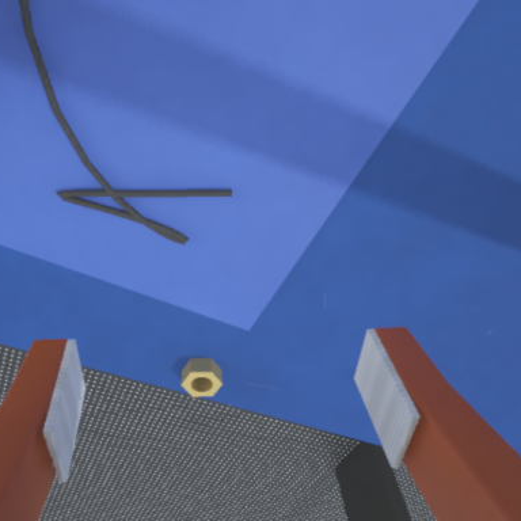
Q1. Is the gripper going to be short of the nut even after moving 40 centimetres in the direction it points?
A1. no

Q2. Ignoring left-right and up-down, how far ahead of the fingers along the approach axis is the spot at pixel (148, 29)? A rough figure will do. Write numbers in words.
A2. twenty centimetres

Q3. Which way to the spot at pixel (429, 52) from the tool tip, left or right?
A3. right

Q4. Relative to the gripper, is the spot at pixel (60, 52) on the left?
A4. yes

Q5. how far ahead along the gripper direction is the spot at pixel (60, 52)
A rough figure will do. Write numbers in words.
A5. twenty-one centimetres

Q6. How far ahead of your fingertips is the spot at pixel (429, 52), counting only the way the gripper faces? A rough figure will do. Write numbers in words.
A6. twenty centimetres

